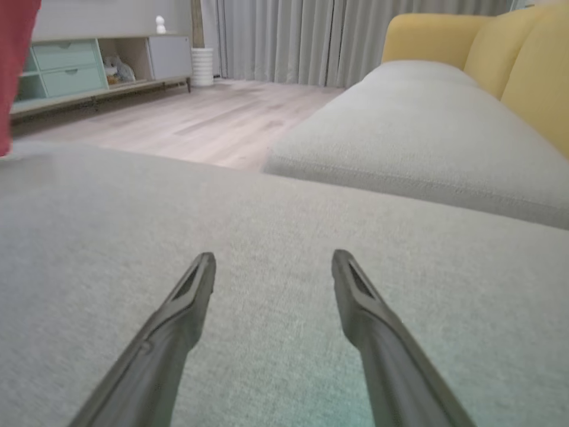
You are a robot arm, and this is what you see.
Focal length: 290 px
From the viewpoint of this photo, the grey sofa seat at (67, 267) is 183 mm away.
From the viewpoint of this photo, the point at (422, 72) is 1528 mm away.
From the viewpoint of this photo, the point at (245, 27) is 3403 mm away.
